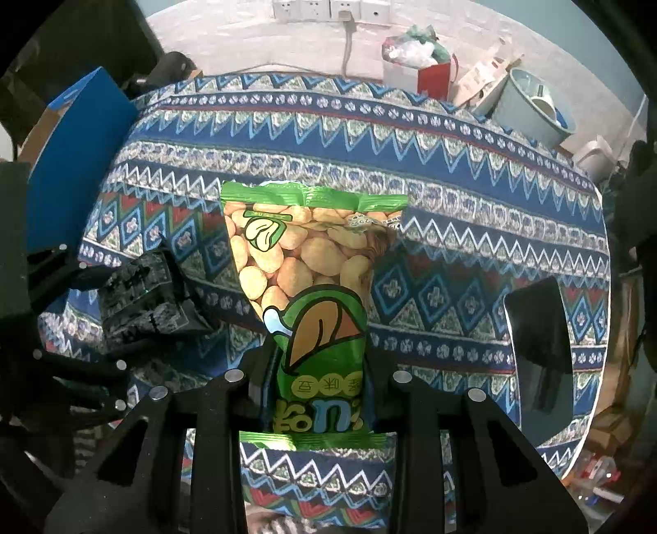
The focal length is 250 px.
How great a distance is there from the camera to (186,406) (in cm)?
6.8

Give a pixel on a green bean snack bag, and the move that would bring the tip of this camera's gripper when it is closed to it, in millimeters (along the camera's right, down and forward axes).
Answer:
(312, 295), offset (-4, -26, -31)

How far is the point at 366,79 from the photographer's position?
26.22 inches

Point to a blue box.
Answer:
(70, 173)

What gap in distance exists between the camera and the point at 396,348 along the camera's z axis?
17.7 centimetres

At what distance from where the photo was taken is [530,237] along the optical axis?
0.182 meters

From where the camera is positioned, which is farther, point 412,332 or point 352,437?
point 412,332

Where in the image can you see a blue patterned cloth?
(451,173)

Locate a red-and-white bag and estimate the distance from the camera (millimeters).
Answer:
(418,66), 403 millimeters

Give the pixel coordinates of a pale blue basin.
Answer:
[529,109]

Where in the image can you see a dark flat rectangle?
(538, 349)

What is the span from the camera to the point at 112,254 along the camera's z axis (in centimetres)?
19.1

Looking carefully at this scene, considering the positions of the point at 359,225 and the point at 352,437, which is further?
the point at 359,225

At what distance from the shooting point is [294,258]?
104mm

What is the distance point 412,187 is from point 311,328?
6.49 inches

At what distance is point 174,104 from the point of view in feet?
0.742

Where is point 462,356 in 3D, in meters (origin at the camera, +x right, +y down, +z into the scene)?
(0.114, 0.071, 0.170)

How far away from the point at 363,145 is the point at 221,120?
5.90 inches

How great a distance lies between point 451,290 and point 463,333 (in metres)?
0.037

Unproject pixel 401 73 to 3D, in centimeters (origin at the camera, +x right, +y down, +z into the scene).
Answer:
(18.7, -43.8, 42.6)

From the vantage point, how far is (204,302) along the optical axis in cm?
18.8

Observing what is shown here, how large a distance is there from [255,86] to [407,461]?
31.2 cm

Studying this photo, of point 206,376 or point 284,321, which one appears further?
point 206,376
